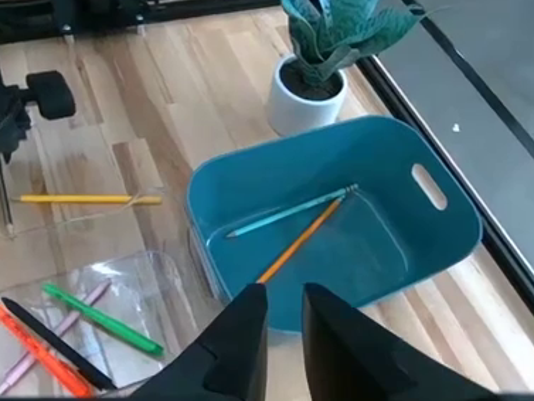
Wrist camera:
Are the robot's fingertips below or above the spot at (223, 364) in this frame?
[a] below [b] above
b
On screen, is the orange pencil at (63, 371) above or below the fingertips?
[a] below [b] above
a
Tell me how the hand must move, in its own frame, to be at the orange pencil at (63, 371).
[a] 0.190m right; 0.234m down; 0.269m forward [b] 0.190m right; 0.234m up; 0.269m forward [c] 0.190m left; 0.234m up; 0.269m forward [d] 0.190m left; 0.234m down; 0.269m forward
d
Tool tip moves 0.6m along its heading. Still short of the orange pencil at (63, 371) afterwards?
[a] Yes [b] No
b
